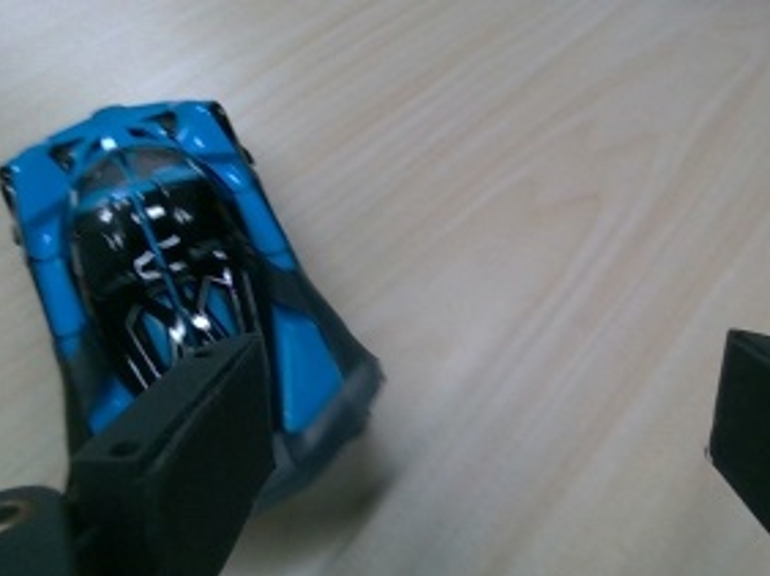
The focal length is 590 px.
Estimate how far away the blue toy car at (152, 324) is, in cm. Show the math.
Physical size ≈ 6.1 cm
Edges: (64, 379), (285, 243)
Size in the image = sqrt((285 - 64)^2 + (379 - 243)^2) = 259 px
Depth = focal length * physical size / size in the image = 590 * 6.1 / 259 = 13.9 cm
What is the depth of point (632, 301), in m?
0.18
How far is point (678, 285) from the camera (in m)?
0.19
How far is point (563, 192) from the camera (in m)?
0.20
